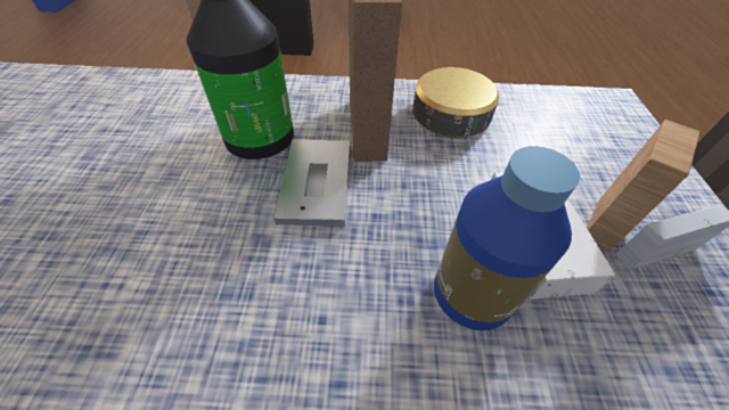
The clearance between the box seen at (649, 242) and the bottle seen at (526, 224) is 9.2 centimetres.
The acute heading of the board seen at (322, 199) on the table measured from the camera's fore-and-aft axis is 0 deg.
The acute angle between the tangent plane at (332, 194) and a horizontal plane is 0 deg.
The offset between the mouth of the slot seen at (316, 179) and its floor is 0.8 centimetres.
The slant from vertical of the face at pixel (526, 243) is 32 deg.
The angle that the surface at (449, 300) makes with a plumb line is 0 deg.
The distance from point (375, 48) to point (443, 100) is 11.5 centimetres.
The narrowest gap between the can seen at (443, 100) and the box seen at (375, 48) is 3.6 centimetres.
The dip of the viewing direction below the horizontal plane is 50 deg.
